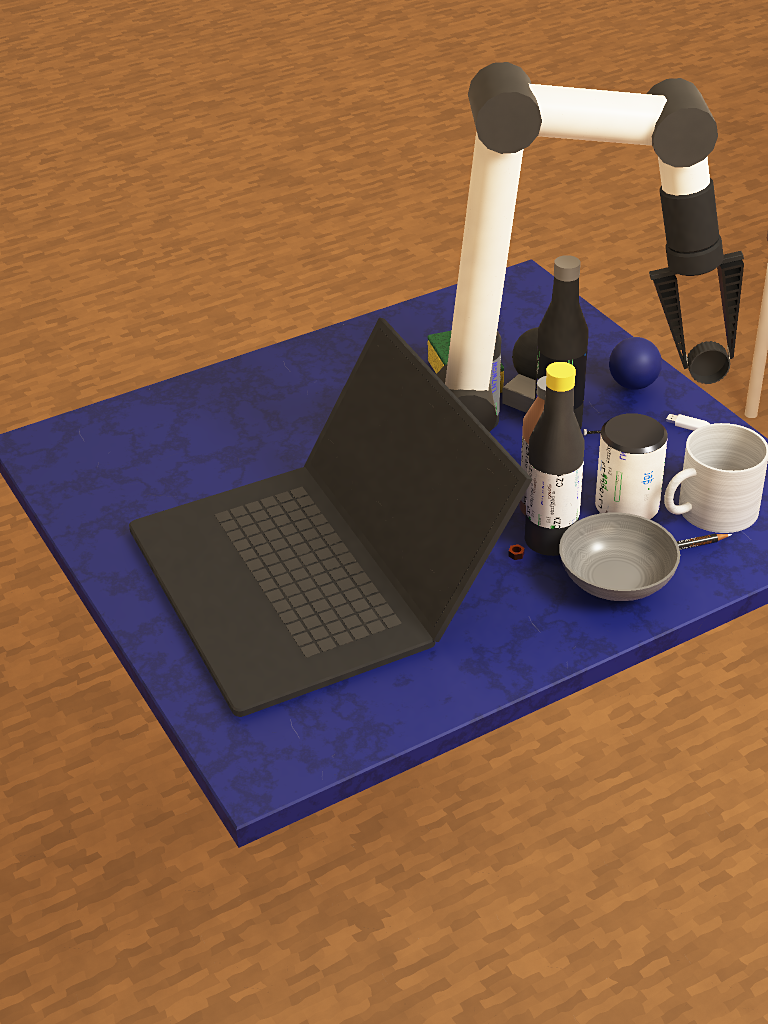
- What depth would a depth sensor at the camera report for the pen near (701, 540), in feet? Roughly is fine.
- Somewhere near 6 ft.
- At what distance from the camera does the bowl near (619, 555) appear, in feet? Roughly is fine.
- It's roughly 6 ft from the lens.
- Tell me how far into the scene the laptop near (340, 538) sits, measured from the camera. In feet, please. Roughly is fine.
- It's roughly 6 ft from the lens.
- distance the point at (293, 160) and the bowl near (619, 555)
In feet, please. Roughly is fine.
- Approximately 10 ft.
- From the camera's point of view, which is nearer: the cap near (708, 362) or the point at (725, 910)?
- Pretty sure it's the cap near (708, 362).
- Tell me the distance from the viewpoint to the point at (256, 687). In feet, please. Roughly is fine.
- Estimated at 5 ft.
